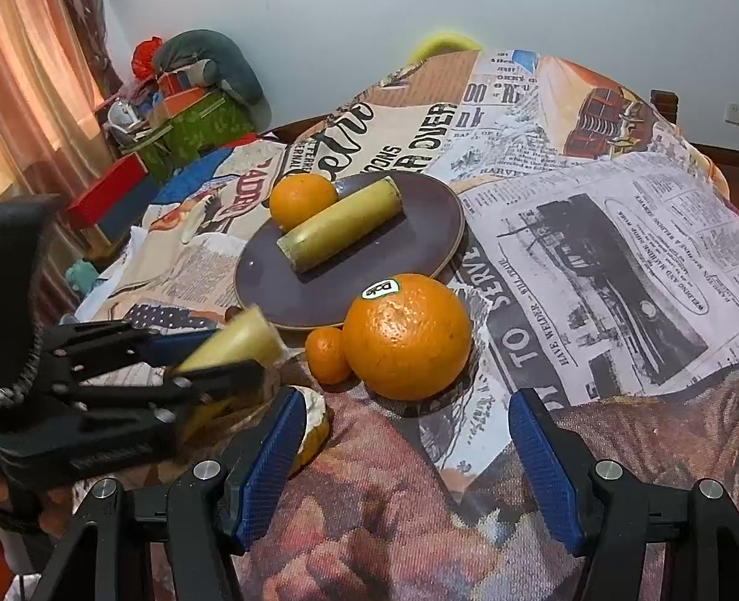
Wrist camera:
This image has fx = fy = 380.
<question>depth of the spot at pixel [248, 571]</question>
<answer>The depth is 0.143 meters.</answer>
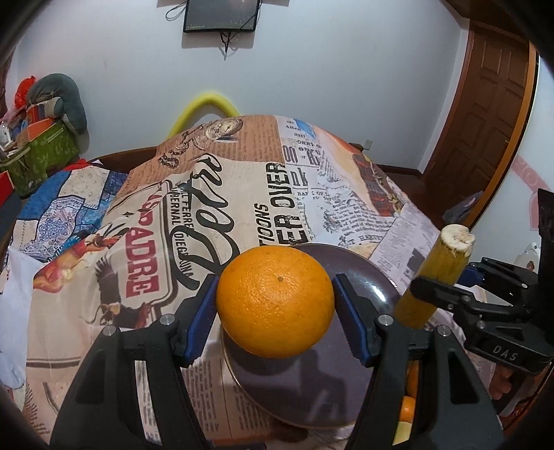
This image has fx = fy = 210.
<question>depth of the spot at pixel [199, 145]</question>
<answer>The depth is 0.444 meters.</answer>
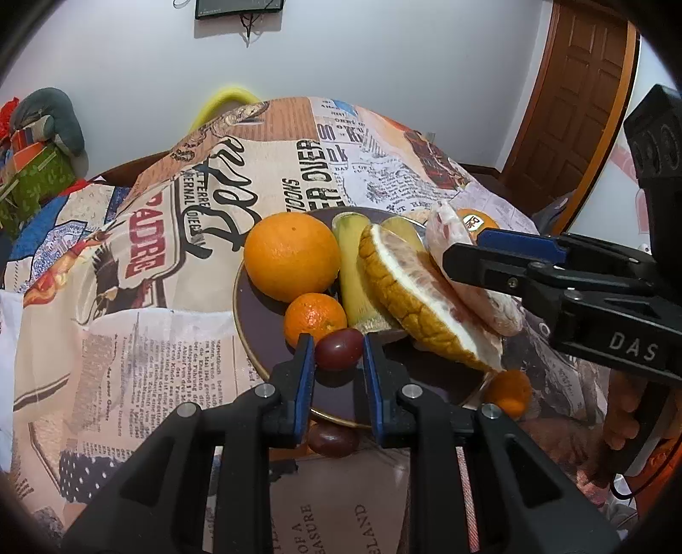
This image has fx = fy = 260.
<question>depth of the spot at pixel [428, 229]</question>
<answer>The depth is 0.138 meters.</answer>
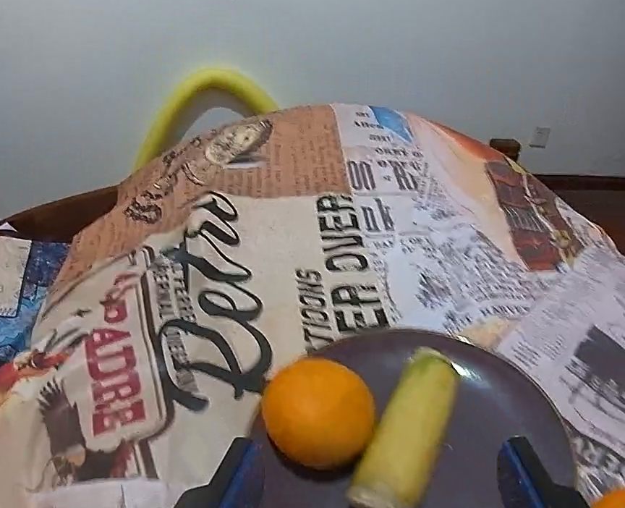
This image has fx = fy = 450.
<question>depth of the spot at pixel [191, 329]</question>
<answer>The depth is 0.346 meters.</answer>
